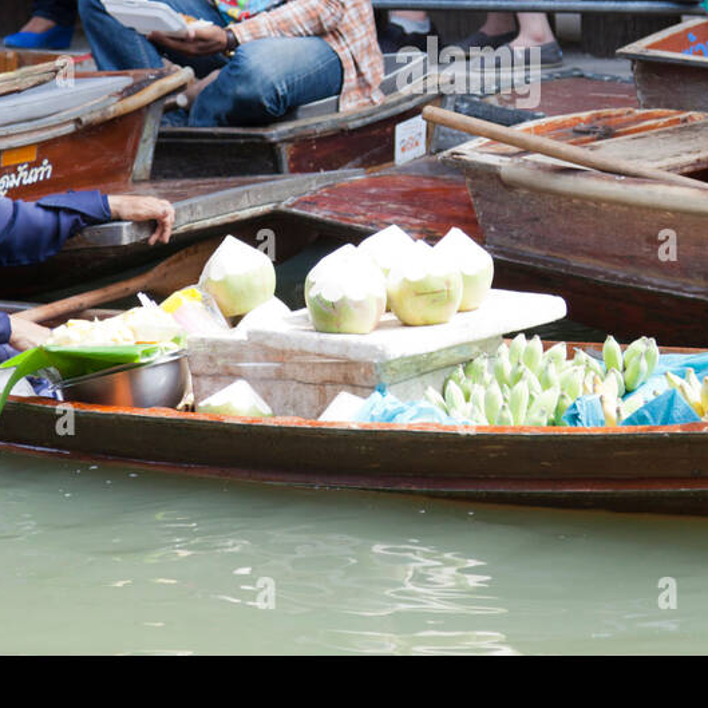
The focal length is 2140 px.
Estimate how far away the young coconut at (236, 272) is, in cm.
489.5
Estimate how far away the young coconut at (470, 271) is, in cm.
464.5
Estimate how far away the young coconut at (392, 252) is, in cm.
461.3
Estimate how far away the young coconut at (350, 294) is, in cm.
449.2
